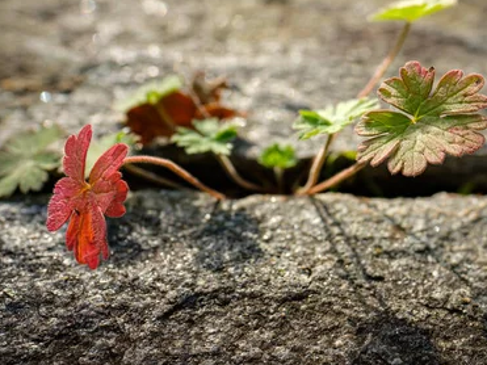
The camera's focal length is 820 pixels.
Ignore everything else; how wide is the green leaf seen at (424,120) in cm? about 2.9cm
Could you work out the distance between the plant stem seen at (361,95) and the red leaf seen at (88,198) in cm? about 7.7cm
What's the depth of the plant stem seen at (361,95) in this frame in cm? about 21.3cm
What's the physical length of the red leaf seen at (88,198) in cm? about 2.8cm
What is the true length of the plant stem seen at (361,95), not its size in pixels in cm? about 5.0cm
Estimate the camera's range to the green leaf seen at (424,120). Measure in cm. about 17.6cm
